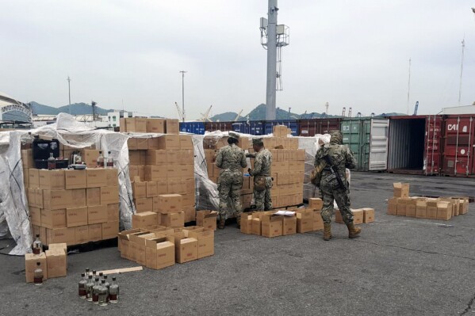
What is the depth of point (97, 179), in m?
6.18
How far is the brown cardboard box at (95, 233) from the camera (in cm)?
620.7
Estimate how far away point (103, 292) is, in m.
4.06
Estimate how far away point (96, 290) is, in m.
4.10
